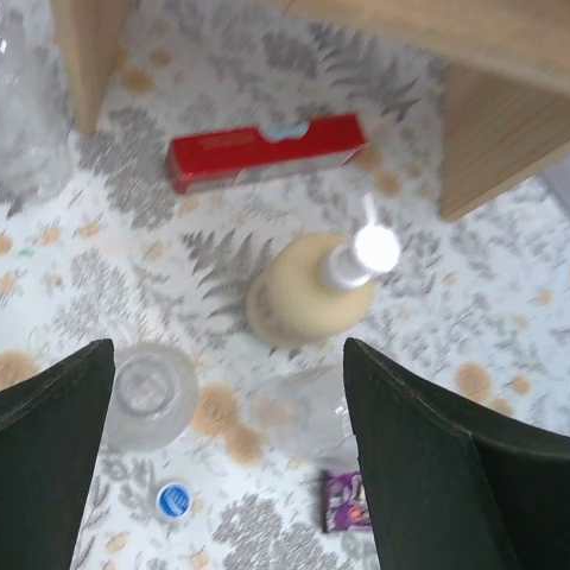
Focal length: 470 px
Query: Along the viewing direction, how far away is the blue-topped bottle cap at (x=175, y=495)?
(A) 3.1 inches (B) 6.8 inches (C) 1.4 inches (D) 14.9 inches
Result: D
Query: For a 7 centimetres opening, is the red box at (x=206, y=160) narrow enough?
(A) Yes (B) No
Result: A
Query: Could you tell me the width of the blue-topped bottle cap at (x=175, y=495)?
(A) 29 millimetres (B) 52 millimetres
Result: A
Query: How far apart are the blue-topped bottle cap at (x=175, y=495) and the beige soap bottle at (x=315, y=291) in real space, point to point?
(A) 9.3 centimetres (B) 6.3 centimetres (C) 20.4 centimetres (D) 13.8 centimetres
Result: C
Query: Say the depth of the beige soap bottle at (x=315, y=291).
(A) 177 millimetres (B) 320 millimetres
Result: B
